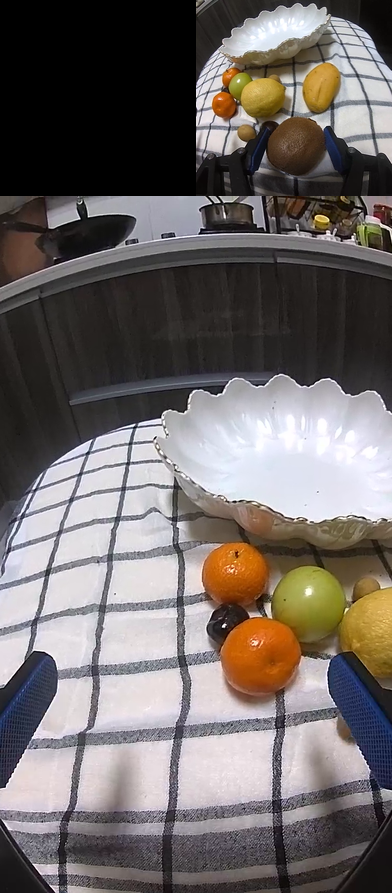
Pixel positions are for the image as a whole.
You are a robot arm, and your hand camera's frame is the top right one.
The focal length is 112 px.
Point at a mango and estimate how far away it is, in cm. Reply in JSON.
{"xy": [321, 87], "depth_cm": 14.2}
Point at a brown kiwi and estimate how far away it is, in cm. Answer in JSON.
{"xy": [296, 148], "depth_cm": 8.9}
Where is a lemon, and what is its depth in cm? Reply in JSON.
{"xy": [263, 100], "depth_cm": 13.1}
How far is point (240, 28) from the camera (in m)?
0.278
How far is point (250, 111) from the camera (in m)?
0.136
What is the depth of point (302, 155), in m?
0.087
